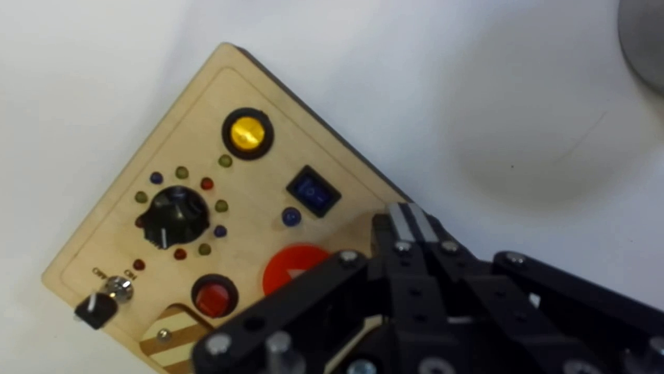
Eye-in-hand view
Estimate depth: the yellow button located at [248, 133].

6.4 inches

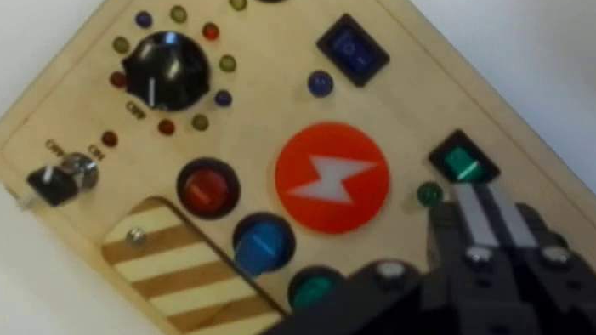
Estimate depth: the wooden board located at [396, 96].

8.1 inches

